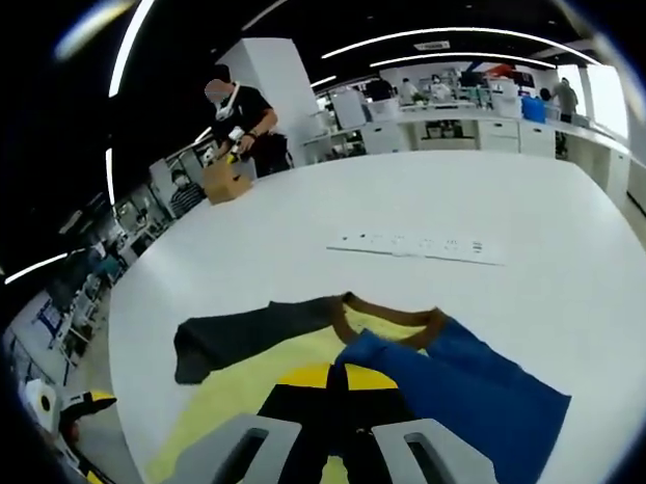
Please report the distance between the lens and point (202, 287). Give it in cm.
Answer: 46.4 cm.
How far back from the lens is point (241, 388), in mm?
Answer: 214 mm.
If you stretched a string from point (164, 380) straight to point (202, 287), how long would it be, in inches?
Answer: 9.7 in.
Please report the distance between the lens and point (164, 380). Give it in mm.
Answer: 256 mm.
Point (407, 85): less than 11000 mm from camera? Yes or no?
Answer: Yes.
